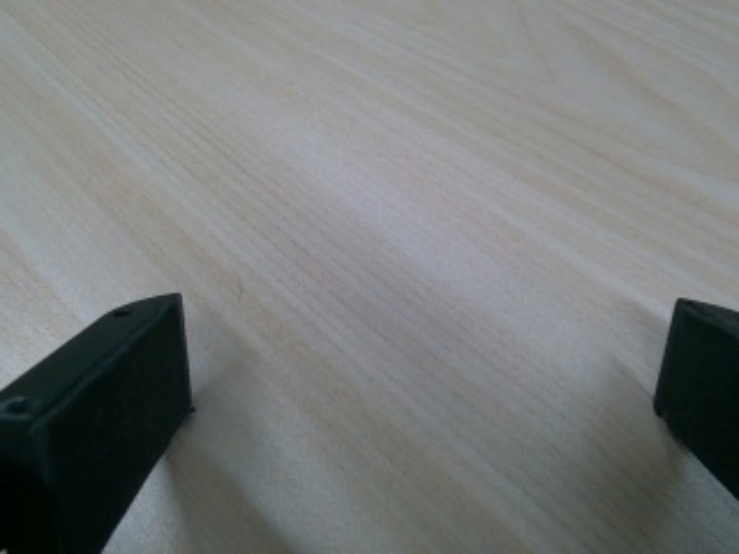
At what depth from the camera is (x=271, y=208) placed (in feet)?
0.38

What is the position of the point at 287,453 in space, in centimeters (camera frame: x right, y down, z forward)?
(-1.5, 3.2, 9.0)

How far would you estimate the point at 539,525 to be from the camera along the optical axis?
8.4 cm

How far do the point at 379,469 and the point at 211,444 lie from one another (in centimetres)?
3.1

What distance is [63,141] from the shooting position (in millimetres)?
126

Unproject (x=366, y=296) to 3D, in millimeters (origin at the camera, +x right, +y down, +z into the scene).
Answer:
(-1, 4, 105)

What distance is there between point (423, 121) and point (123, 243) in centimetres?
7.8

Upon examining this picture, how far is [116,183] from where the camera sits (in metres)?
0.12

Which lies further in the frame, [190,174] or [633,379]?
[190,174]

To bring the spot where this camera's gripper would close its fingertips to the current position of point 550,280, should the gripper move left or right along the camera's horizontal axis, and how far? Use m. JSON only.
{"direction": "right", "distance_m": 0.029}

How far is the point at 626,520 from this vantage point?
85mm

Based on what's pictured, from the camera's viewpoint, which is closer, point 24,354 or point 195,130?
point 24,354

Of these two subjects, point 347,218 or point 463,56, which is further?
point 463,56

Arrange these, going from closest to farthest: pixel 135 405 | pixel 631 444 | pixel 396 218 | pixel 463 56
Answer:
pixel 135 405
pixel 631 444
pixel 396 218
pixel 463 56

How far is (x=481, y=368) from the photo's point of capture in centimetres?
9.7

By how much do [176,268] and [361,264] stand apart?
1.57 inches

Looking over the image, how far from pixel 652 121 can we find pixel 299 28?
0.10m

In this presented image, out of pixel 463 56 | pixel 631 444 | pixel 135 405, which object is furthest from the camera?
pixel 463 56

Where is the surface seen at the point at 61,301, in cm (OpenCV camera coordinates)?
(-6.4, 0.5, 10.5)

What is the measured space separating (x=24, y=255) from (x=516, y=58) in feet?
0.44

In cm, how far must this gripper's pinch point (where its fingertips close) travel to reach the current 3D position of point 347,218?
2.5

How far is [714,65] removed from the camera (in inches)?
5.46

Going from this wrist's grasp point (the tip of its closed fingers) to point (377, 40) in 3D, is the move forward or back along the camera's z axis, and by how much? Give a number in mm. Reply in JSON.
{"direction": "forward", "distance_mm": 31}

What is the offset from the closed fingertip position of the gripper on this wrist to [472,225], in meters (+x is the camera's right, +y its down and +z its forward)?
(0.014, -0.018, 0.001)

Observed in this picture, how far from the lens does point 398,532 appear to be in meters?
0.08

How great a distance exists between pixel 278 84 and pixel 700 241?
0.363 ft

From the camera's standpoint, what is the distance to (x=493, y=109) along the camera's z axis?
13.0 centimetres
